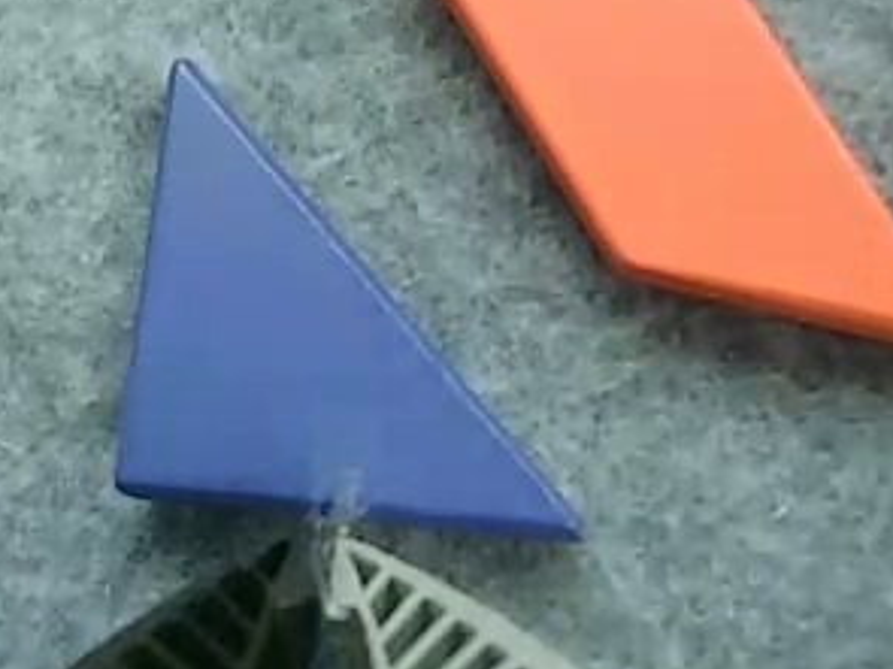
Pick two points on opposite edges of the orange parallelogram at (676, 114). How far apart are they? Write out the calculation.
Actual span ≈ 2.5 cm
Opposite edges: (563, 190), (779, 46)
Apparent span = √((779 - 563)² + (190 - 46)²) = 260 px
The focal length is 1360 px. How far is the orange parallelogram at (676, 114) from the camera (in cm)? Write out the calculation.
Distance = focal length · actual span / apparent span = 1360 · 2.5 / 260 = 13.1 cm
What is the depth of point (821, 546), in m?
0.134
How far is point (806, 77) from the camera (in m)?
0.142
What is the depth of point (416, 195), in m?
0.145
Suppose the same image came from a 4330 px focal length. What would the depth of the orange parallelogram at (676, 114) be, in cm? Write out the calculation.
Distance = focal length · actual span / apparent span = 4330 · 2.5 / 260 = 41.6 cm
